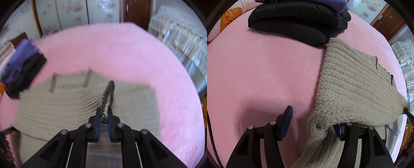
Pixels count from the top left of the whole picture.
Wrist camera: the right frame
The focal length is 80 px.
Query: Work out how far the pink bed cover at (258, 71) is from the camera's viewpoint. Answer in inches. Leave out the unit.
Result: 5.0
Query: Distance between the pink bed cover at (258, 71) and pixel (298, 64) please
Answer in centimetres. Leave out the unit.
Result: 7.9
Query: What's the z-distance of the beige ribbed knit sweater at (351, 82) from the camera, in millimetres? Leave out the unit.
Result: 141
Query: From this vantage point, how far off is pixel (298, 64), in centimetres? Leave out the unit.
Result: 15.3
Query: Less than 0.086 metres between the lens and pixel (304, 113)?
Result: nope
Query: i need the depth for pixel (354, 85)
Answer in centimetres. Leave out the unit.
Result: 14.0
